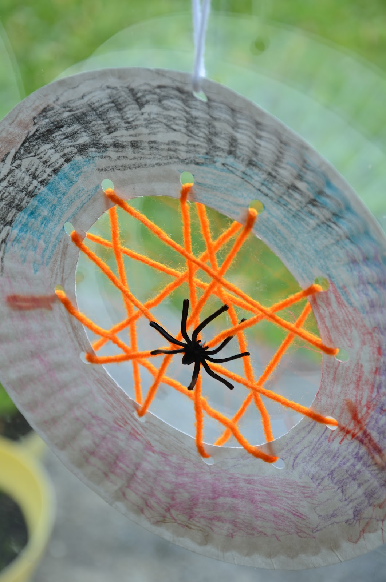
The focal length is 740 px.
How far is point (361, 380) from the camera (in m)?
0.29
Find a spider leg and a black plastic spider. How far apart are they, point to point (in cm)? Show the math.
Spider leg: at (227, 359), depth ≈ 31.1 cm
Black plastic spider: at (195, 346), depth ≈ 31.6 cm
Offset across the image ≈ 1.5 cm
Depth offset = 31.6 - 31.1 = 0.5 cm
Straight-line distance = sqrt(offset across the image^2 + depth offset^2) = sqrt(1.5^2 + 0.5^2) = 1.6 cm
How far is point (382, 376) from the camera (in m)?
0.28
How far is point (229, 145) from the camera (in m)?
0.27
